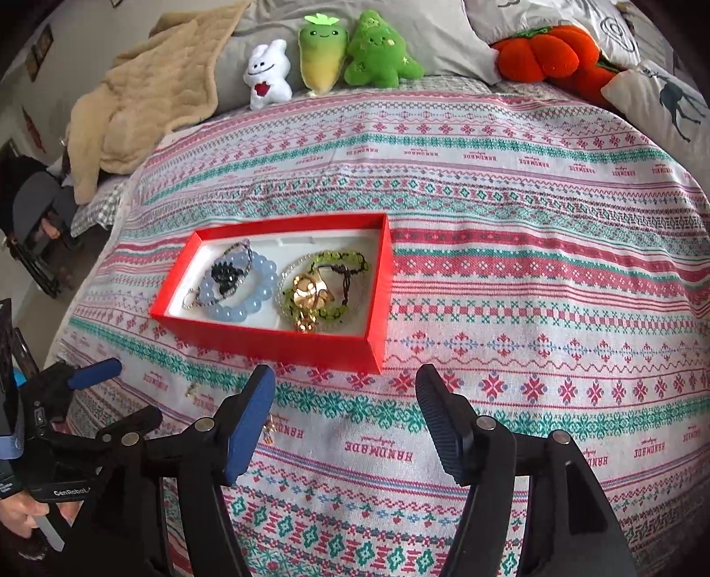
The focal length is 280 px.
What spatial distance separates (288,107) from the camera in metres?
0.400

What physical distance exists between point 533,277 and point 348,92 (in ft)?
1.779

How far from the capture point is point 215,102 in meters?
0.585

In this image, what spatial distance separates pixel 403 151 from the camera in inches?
11.96

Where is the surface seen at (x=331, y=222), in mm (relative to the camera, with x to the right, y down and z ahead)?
(-17, -48, 196)

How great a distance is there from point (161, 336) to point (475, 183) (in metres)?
0.360

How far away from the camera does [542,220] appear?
212mm

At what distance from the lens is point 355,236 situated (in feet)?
0.639

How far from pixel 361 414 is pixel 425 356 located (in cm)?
5.8

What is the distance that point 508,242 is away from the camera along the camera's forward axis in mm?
204

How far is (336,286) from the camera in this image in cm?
17.9

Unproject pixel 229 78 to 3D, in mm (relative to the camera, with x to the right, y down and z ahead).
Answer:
(-345, -597, 541)

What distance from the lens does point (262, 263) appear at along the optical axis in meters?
0.201

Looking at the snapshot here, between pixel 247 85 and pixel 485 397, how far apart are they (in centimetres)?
83.8

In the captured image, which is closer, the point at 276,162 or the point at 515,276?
the point at 515,276

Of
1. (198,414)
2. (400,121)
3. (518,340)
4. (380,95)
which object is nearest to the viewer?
(518,340)

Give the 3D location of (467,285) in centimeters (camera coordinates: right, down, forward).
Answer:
(8.8, -0.3, 20.1)

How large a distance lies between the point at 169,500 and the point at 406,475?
7.48 inches

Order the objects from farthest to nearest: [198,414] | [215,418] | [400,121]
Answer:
[400,121] > [198,414] > [215,418]

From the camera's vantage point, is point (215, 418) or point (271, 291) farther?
point (271, 291)

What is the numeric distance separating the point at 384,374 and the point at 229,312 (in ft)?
0.383

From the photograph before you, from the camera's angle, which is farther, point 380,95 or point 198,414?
point 380,95

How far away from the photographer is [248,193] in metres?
0.310
